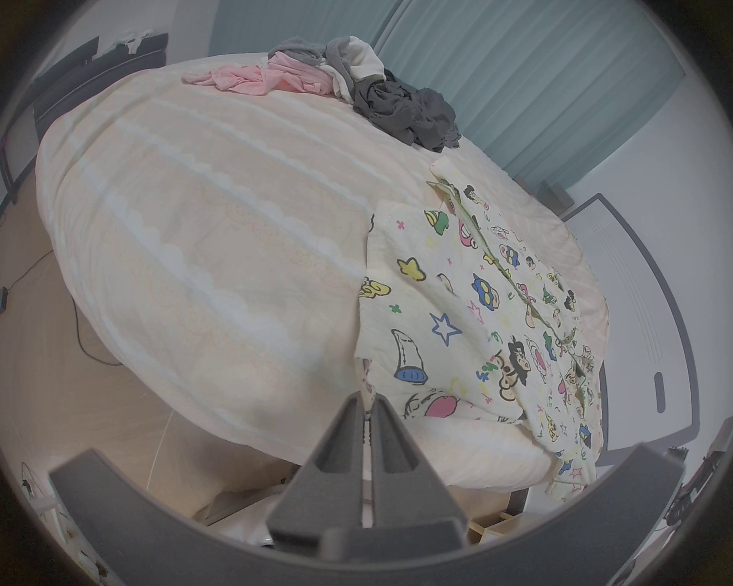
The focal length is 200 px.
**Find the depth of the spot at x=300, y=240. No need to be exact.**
It's roughly 14 centimetres from the lens.

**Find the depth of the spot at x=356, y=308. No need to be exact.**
It's roughly 14 centimetres from the lens.

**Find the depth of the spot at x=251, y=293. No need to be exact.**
It's roughly 11 centimetres from the lens.

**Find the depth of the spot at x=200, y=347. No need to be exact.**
It's roughly 9 centimetres from the lens.

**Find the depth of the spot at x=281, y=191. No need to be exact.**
It's roughly 16 centimetres from the lens.

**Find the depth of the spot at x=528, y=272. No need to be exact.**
It's roughly 29 centimetres from the lens.

